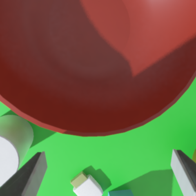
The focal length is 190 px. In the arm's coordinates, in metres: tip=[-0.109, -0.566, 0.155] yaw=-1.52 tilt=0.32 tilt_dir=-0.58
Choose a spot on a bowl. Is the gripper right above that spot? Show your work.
Bowl: pixel (85, 57)
Spot straight below the gripper: (96, 130)
Gap right in the image: about -0.009 m
Gap up in the image: about 0.069 m
Image right, in the arm's axes = (cos(yaw), sin(yaw)) = (cos(-1.52), sin(-1.52)) = (0.051, -0.999)
Image up, in the arm's axes = (-sin(yaw), cos(yaw)) = (0.999, 0.051)
Move = gap right * image right + gap up * image up = -0.009 * (0.051, -0.999) + 0.069 * (0.999, 0.051) = (0.068, 0.013) m
Goal = tip + move = (-0.109, -0.566) + (0.068, 0.013) = (-0.041, -0.553) m
Length of the move = sqrt(0.068^2 + 0.013^2) = 0.069 m
Lined up (within 0.02 m)? 0.069 >= 0.02, so no
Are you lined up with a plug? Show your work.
Plug: pixel (86, 185)
Spot straight below the gripper: (96, 130)
Gap right in the image: about -0.013 m
Gap up in the image: about -0.052 m
Image right, in the arm's axes = (cos(yaw), sin(yaw)) = (cos(-1.52), sin(-1.52)) = (0.051, -0.999)
Image up, in the arm's axes = (-sin(yaw), cos(yaw)) = (0.999, 0.051)
Move = gap right * image right + gap up * image up = -0.013 * (0.051, -0.999) + (-0.052) * (0.999, 0.051) = (-0.053, 0.010) m
Goal = tip + move = (-0.109, -0.566) + (-0.053, 0.010) = (-0.162, -0.556) m
Length of the move = sqrt((-0.053)^2 + 0.010^2) = 0.054 m
Lined up (within 0.02 m)? 0.054 >= 0.02, so no
